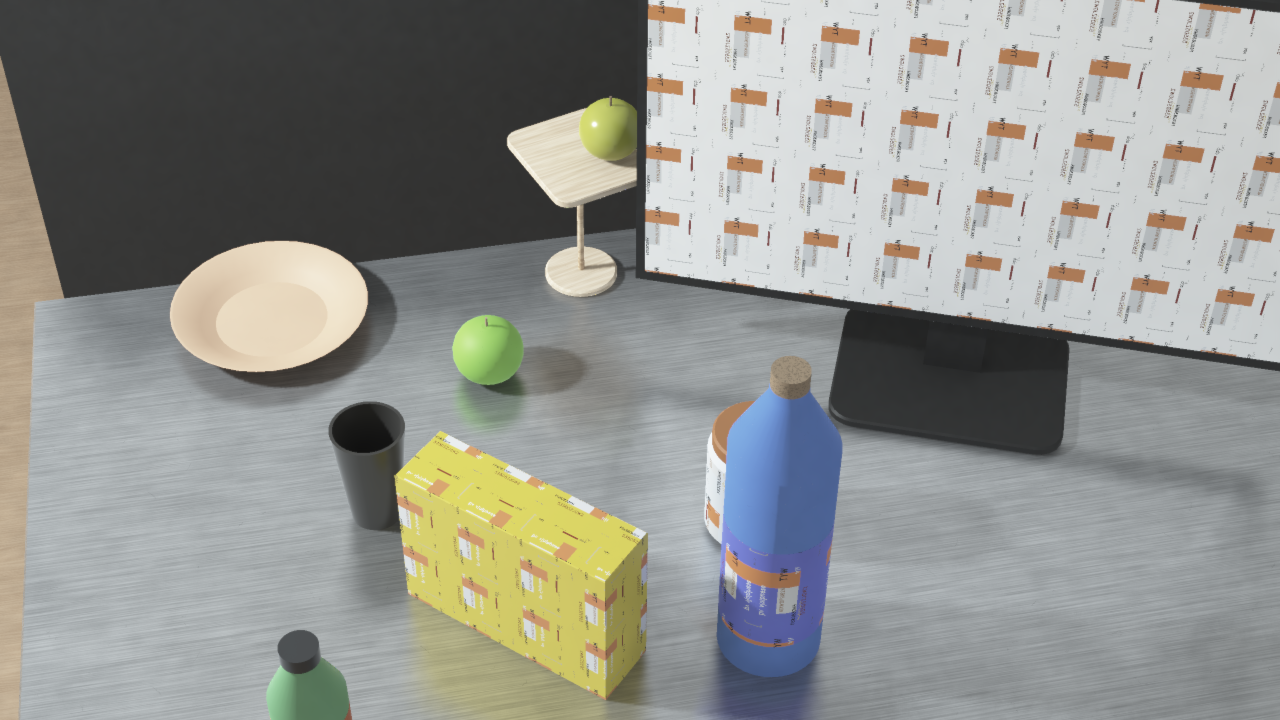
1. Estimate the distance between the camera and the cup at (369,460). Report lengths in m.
1.64
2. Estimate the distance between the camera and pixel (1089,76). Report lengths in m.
1.59
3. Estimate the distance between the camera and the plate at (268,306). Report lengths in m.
1.92
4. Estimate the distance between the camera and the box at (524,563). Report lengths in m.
1.53
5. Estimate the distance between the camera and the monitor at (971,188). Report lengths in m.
1.69
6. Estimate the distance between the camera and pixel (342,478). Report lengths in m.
1.68
